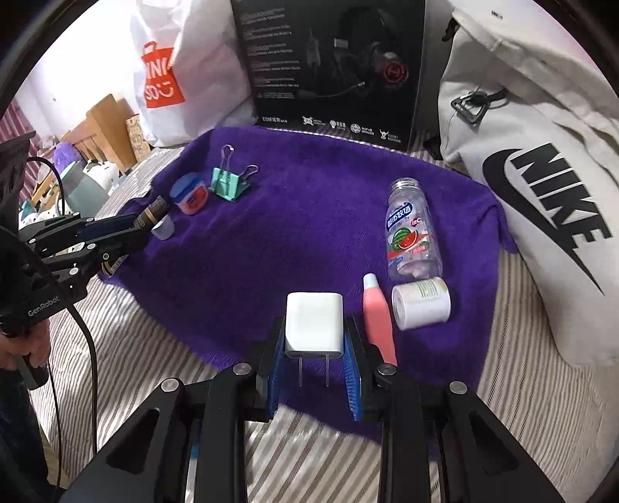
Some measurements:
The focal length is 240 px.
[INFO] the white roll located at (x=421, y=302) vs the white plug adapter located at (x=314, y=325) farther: the white roll
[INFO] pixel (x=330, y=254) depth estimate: 18.1 centimeters
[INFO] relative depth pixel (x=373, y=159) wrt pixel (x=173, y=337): 3.2 centimeters
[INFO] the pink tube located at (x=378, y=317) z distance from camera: 14.3 centimeters
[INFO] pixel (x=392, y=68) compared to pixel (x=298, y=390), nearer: pixel (x=298, y=390)
